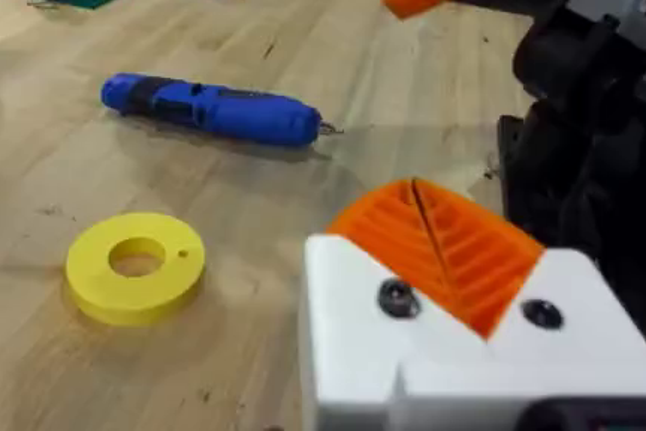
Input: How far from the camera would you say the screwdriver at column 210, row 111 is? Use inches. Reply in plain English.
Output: The screwdriver at column 210, row 111 is at a depth of 19.3 in.
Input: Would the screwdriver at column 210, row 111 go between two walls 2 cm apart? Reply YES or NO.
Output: NO
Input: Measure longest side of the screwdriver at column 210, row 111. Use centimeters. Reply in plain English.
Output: Lengthwise, the screwdriver at column 210, row 111 comes in at around 21.2 cm.
